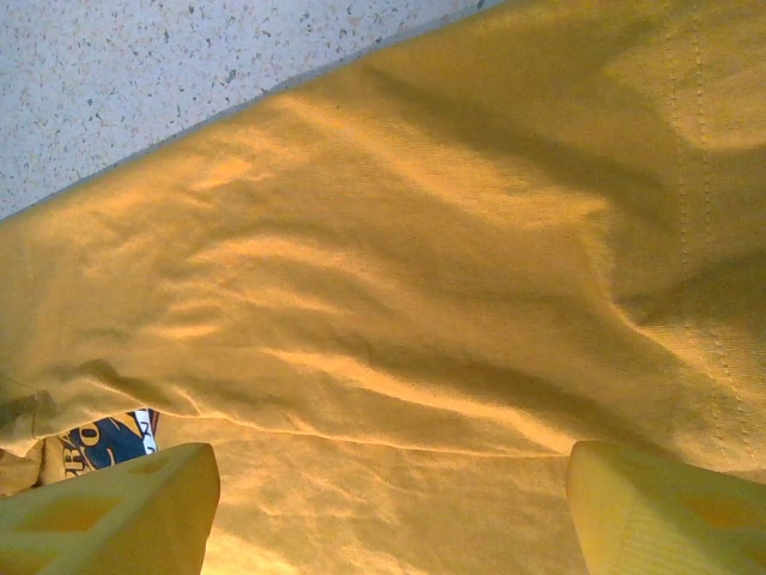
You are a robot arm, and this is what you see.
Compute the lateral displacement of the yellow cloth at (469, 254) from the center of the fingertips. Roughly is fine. Right: 1in
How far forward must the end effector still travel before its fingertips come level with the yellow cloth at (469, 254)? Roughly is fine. 3in
